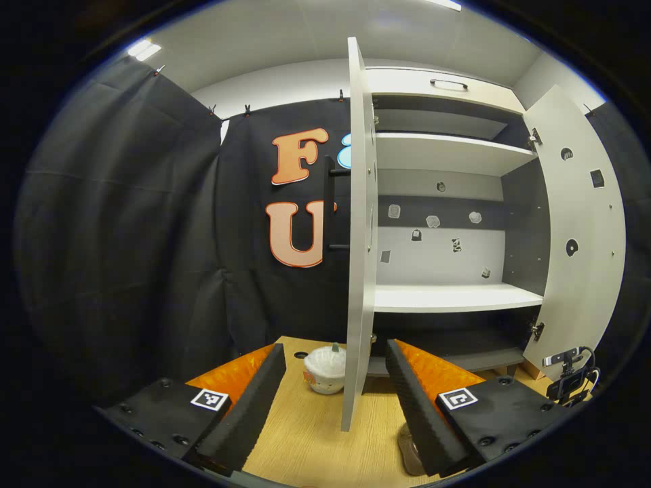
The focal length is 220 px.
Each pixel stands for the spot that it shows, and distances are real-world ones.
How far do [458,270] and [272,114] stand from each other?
1.397 meters

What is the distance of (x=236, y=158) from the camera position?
1.132m

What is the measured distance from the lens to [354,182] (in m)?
0.210

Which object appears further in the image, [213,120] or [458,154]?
[213,120]

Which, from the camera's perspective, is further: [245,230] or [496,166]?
[245,230]

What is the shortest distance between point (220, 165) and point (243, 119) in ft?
1.383

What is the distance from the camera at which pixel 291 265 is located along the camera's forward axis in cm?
105.1

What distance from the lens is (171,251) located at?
0.800 meters

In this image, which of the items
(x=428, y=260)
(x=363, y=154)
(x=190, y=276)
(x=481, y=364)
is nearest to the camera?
(x=363, y=154)

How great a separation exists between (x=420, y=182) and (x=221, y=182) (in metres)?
1.060

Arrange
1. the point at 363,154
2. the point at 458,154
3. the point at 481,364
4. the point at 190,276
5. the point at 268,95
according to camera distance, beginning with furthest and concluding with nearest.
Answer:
the point at 268,95 → the point at 190,276 → the point at 458,154 → the point at 481,364 → the point at 363,154

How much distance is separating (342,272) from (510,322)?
760mm

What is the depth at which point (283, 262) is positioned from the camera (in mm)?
1059

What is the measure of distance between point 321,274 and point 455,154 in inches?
31.77

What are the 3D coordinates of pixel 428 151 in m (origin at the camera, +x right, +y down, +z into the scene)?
(0.298, -0.309, 0.529)

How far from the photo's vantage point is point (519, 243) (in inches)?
19.14

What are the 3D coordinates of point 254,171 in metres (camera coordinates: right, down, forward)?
(-0.398, -0.462, 1.106)

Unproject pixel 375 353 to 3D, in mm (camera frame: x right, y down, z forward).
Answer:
(140, 356, 537)

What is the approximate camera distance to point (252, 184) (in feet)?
3.627

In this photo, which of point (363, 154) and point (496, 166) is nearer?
point (363, 154)

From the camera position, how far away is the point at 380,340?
0.608 m

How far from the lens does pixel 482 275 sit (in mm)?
609

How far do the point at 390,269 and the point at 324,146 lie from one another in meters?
0.770
